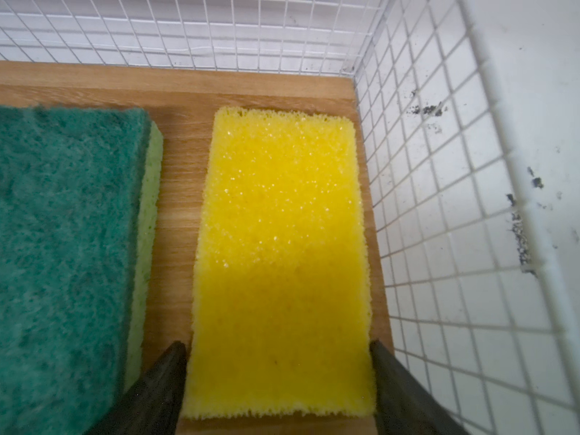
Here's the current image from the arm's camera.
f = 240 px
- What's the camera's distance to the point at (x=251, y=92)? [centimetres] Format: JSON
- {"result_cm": 14.2}
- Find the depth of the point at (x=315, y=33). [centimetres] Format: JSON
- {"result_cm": 13.4}
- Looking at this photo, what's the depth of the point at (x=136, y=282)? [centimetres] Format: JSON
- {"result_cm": 9.3}
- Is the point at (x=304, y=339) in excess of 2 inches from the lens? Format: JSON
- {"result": true}
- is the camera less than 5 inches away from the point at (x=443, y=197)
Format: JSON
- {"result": true}
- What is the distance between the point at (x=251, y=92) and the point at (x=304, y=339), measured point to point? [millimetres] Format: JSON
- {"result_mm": 125}
